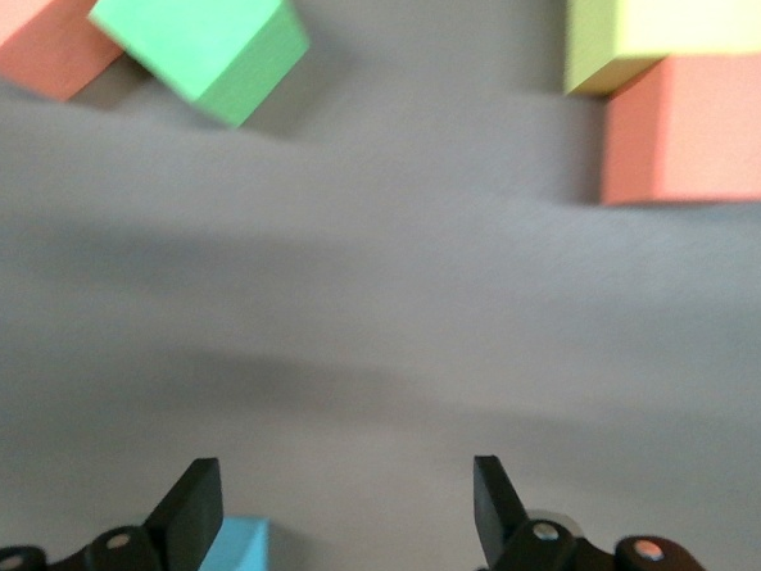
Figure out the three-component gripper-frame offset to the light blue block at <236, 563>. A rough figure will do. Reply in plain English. About 6 centimetres left, 9 centimetres down and 8 centimetres forward.
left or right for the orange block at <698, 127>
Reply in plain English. It's right for the orange block at <698, 127>.
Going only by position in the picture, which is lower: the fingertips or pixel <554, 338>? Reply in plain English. In the picture, the fingertips appear lower than pixel <554, 338>.
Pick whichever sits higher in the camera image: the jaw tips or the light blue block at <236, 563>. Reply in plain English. In the camera image, the jaw tips appear higher than the light blue block at <236, 563>.
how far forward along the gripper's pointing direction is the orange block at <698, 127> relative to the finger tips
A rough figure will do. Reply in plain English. 6 centimetres from the fingertips.
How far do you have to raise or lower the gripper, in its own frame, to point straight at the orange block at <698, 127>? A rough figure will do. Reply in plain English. Nudge it 12 centimetres up.
